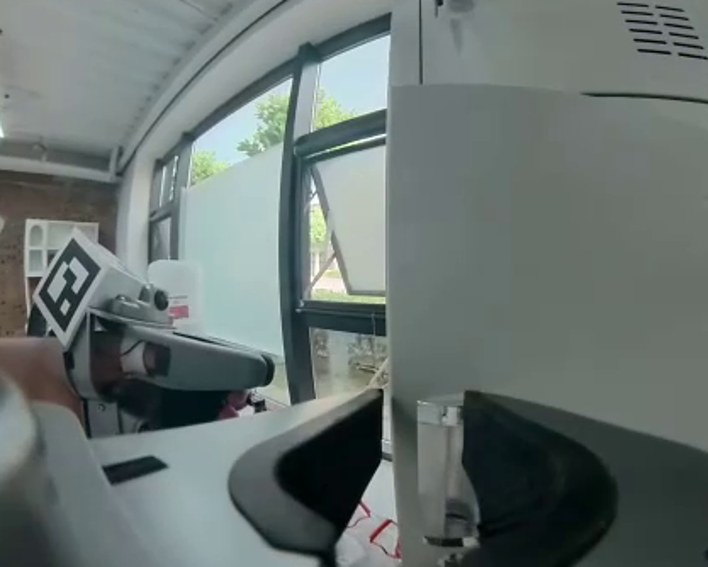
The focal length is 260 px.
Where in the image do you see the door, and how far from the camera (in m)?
(583, 286), 0.116 m

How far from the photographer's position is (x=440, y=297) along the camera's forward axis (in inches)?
6.79

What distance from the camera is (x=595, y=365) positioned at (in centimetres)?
11.3

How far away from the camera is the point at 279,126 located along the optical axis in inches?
57.85

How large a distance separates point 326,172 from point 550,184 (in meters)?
1.340

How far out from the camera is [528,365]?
5.45 inches

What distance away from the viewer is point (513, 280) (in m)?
0.142

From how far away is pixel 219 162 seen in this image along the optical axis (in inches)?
75.46

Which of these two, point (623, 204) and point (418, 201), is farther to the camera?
point (418, 201)

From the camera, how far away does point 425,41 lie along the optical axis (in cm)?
16.4

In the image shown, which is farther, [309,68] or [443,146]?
[309,68]

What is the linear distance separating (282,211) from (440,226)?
121.8cm

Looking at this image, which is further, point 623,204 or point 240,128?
point 240,128

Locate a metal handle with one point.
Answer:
[438, 474]

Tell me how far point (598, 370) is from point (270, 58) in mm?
2034

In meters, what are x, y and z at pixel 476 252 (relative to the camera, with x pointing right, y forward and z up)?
(0.080, 0.156, 0.021)

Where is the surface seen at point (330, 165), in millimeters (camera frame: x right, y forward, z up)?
(-144, 1303, 614)

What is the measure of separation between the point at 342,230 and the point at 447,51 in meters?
1.197

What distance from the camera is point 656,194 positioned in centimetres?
8.1
